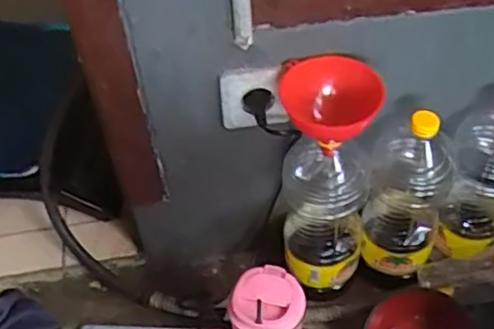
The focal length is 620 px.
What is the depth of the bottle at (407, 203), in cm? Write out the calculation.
Edge pixels: (423, 108), (394, 277)
Real span: about 21.9 cm
Span in pixels = sqrt((423 - 394)^2 + (277 - 108)^2) = 171 px
Distance = focal length * real span / span in pixels = 620 * 21.9 / 171 = 79.4 cm
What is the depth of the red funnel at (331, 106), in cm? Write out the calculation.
Edge pixels: (277, 95), (385, 95)
Real span: about 11.7 cm
Span in pixels = 385 - 277 = 108 px
Distance = focal length * real span / span in pixels = 620 * 11.7 / 108 = 67.2 cm
